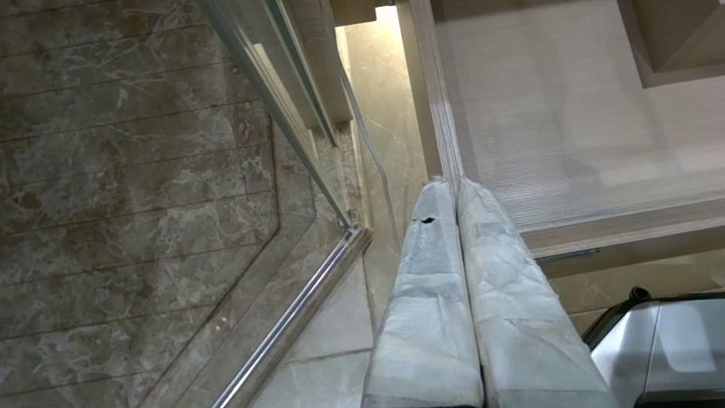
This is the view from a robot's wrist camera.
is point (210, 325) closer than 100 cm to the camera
yep
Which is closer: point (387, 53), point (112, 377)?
point (112, 377)
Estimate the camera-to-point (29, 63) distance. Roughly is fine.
90 cm
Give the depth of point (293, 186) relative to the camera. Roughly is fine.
79 cm
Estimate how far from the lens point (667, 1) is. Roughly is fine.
47 cm
